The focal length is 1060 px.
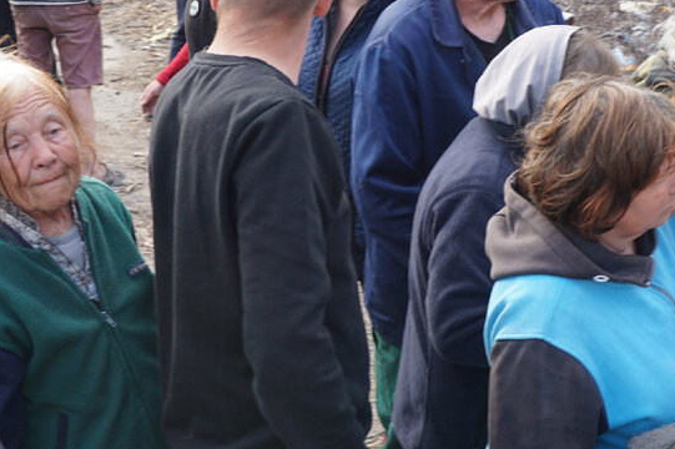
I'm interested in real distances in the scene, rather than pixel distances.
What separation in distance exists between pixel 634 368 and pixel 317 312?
58 centimetres

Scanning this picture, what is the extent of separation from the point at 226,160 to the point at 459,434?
951 mm

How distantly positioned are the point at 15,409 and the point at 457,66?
1533 mm

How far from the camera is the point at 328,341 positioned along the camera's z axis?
1941mm

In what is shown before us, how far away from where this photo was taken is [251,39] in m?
2.07

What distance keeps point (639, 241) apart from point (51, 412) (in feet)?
4.17

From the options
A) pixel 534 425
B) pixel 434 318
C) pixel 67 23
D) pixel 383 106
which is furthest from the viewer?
pixel 67 23

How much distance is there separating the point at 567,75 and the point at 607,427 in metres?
0.75

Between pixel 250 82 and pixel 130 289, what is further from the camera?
pixel 130 289

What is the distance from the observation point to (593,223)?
1909mm

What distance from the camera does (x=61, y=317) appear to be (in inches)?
86.8

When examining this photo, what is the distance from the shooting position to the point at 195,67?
2.05m

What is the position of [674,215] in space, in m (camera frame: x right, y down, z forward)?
(0.67, -0.02, 2.09)

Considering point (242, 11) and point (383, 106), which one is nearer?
point (242, 11)

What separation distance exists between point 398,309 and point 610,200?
120cm

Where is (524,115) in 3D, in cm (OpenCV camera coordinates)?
(40, -23, 227)

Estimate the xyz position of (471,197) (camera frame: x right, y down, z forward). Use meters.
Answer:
(0.29, -0.06, 2.27)

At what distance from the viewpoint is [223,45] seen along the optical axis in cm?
209

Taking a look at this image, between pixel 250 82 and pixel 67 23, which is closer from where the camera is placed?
pixel 250 82

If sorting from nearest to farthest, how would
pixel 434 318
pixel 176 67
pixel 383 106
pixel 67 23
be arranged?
1. pixel 434 318
2. pixel 383 106
3. pixel 176 67
4. pixel 67 23

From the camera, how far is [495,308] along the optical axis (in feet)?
6.39

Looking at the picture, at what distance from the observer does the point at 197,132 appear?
1962mm

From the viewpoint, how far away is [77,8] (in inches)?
228
